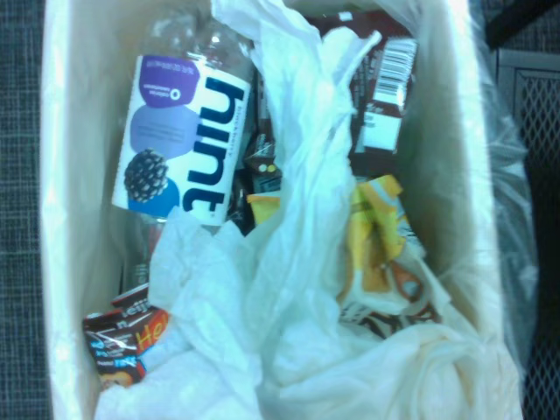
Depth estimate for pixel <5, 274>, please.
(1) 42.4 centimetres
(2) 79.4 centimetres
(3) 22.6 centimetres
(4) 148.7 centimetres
2

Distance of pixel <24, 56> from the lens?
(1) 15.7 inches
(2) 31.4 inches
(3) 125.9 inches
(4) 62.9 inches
2

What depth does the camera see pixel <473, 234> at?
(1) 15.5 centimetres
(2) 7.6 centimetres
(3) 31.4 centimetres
3

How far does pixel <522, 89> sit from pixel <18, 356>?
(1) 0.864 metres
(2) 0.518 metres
1

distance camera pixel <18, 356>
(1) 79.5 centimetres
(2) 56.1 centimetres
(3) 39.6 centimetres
1

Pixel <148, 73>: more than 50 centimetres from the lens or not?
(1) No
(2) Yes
1

